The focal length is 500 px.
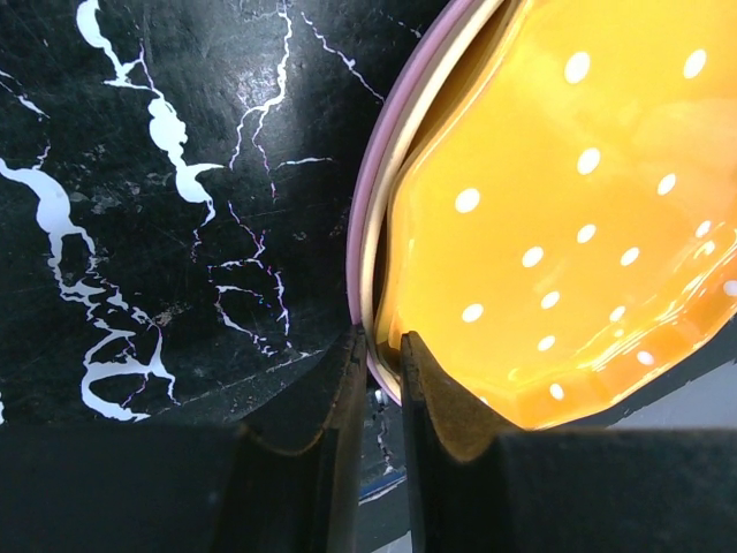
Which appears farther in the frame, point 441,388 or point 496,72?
point 496,72

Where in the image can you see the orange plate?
(601,207)

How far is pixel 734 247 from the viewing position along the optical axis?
0.204 meters

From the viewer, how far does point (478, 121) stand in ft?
0.415

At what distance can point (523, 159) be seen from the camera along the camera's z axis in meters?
0.140

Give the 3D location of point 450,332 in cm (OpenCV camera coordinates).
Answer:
(2.8, 1.9, 16.7)

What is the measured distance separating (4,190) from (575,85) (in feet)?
0.480

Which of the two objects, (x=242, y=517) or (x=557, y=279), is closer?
(x=242, y=517)

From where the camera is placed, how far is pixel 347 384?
3.92 inches

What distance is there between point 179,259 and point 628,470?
5.37 inches

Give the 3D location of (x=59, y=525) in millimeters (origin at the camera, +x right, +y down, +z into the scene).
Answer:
(-19, 15, 31)

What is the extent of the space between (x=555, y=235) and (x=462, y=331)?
44 mm

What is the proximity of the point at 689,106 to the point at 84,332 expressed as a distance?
0.196m

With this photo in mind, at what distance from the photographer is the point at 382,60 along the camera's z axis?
0.141 metres

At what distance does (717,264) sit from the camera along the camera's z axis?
20.7cm

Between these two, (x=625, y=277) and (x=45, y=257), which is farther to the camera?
(x=625, y=277)

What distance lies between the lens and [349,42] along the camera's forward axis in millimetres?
135

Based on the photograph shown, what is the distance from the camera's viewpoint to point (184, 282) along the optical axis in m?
0.151
